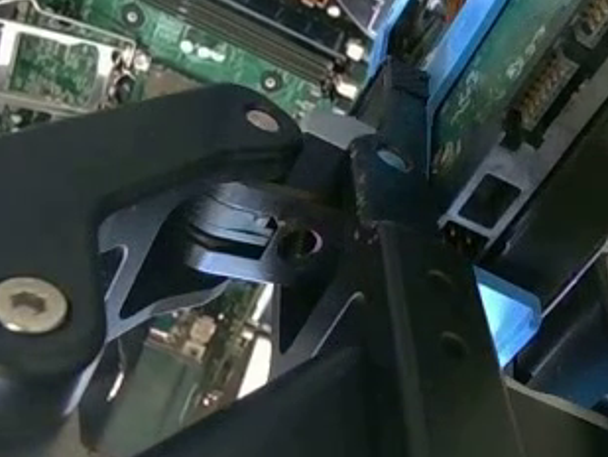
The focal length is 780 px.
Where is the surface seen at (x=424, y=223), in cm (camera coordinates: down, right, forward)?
(-0.1, 1.7, 11.0)

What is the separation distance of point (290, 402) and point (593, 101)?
0.208 feet

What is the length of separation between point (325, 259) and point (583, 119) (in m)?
0.043

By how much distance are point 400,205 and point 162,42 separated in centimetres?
31.8

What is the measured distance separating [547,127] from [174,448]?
73 mm

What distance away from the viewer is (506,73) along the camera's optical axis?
0.401 feet

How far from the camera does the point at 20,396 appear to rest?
7.0 cm

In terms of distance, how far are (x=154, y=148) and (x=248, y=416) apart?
0.039 metres

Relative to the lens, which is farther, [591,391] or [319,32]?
[319,32]

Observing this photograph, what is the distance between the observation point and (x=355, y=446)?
76 millimetres

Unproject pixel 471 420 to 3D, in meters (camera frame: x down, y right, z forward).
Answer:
(0.019, 0.016, 0.075)

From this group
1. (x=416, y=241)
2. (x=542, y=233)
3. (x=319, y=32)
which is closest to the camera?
(x=416, y=241)

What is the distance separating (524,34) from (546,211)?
29mm

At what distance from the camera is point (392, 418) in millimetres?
75

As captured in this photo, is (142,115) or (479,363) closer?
(479,363)

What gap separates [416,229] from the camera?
101 mm

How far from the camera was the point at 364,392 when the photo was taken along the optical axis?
82 mm

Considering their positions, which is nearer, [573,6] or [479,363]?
[479,363]

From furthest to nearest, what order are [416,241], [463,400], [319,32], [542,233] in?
[319,32], [542,233], [416,241], [463,400]

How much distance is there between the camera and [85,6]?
401 mm

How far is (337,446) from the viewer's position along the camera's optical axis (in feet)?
0.248

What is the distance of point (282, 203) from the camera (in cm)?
10.9

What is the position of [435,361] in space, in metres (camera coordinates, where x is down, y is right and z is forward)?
(0.014, 0.014, 0.080)
